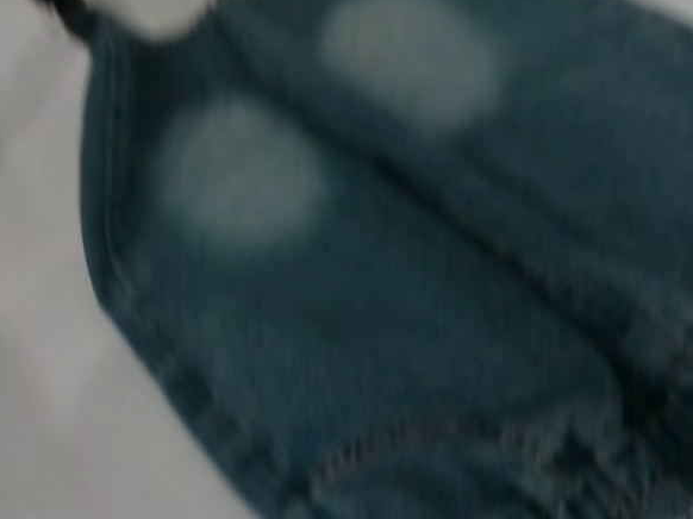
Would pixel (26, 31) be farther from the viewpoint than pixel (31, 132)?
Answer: Yes
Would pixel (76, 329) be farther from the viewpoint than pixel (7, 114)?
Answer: No
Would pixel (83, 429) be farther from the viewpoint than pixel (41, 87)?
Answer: No
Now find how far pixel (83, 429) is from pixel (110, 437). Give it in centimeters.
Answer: 1.8 cm
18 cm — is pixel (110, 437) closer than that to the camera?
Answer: No
